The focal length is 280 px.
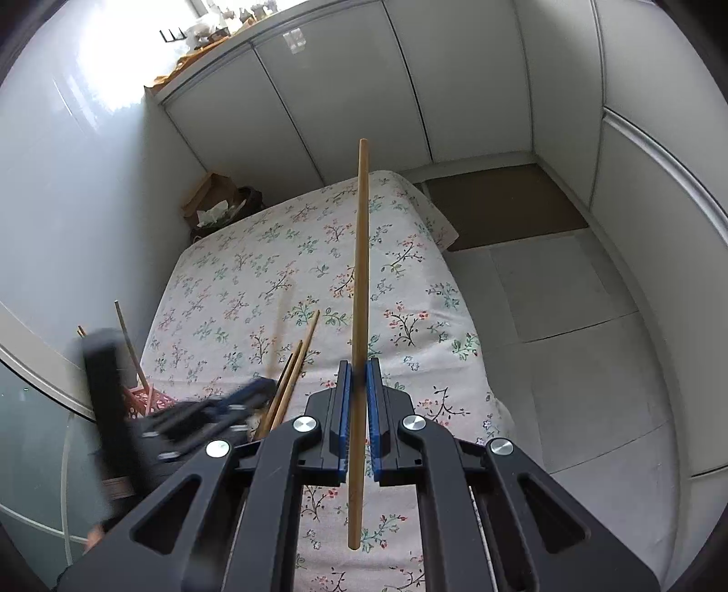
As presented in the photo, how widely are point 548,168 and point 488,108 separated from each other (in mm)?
304

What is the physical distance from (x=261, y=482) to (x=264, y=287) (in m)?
0.414

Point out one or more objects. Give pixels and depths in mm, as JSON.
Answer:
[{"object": "white floral cloth", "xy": [255, 273], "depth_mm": 469}]

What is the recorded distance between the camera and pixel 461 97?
671mm

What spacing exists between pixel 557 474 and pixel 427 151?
3.271ft

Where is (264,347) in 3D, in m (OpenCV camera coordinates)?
(-0.131, 0.064, 0.370)

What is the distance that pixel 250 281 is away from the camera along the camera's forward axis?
0.462 meters

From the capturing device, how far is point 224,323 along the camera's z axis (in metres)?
0.425

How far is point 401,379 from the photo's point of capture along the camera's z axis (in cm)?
28.0

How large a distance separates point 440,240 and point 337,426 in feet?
2.069

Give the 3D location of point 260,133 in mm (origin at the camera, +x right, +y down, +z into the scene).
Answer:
(-336, -567, 784)

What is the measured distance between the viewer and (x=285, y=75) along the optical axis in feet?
2.041

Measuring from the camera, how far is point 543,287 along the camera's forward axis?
1.954 ft

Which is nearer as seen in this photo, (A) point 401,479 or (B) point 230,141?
(A) point 401,479

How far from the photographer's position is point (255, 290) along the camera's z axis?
0.444 m

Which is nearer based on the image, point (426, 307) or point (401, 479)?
point (401, 479)

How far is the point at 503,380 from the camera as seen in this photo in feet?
1.704

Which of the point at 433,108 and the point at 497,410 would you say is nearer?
the point at 497,410
